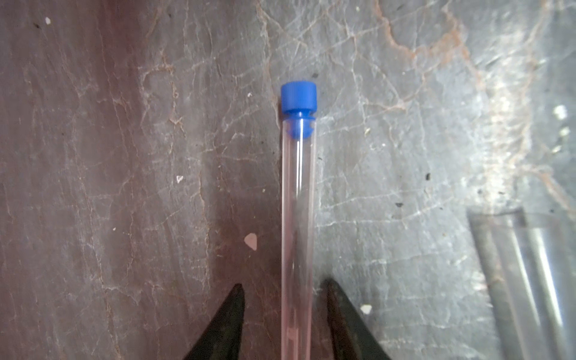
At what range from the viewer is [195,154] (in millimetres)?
122

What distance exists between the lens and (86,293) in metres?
0.178

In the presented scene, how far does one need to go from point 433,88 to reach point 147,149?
6.37 inches

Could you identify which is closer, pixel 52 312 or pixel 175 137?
pixel 175 137

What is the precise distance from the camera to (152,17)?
12.6 centimetres

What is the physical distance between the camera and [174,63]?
0.402 ft

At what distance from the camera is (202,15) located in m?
0.112

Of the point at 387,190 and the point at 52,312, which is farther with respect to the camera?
the point at 52,312

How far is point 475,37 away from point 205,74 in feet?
0.397

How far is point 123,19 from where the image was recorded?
0.135 meters

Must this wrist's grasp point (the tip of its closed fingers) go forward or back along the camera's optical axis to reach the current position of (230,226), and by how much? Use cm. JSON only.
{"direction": "forward", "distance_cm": 2.1}

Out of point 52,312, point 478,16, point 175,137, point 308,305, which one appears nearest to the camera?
point 478,16

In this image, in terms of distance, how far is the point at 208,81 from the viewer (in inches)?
4.50

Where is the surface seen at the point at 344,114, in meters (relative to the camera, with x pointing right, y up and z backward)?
(0.026, 0.027, -0.090)

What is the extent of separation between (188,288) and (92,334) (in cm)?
13.4

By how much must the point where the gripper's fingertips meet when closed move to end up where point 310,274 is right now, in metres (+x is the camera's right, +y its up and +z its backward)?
(0.012, 0.006, -0.005)

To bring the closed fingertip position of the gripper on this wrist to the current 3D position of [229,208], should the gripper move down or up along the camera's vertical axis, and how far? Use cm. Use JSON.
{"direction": "up", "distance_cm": 3.4}

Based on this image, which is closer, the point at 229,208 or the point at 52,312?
the point at 229,208

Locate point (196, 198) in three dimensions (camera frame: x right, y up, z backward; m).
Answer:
(-0.056, -0.011, -0.124)

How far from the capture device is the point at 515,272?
0.238 feet

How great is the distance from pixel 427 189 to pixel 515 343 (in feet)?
0.197

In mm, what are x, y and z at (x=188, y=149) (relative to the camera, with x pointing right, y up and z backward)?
(-60, 17, -123)

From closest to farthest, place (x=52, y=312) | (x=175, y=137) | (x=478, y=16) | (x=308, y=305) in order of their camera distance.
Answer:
(x=478, y=16) < (x=308, y=305) < (x=175, y=137) < (x=52, y=312)

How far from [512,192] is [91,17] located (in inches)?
10.29

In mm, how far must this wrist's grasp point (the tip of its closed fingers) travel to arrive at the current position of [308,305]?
16

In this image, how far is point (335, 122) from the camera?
0.299 feet
